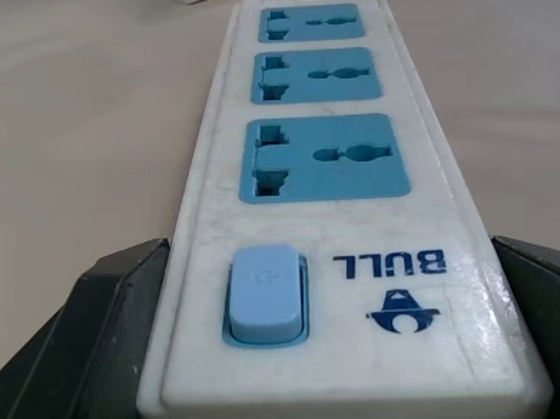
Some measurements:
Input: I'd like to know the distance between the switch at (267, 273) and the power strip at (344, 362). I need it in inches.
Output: about 0.7 in
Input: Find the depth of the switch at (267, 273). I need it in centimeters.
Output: about 8.7 cm
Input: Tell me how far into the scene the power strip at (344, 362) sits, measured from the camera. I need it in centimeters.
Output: about 7.7 cm
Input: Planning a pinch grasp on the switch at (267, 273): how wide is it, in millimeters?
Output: about 11 mm
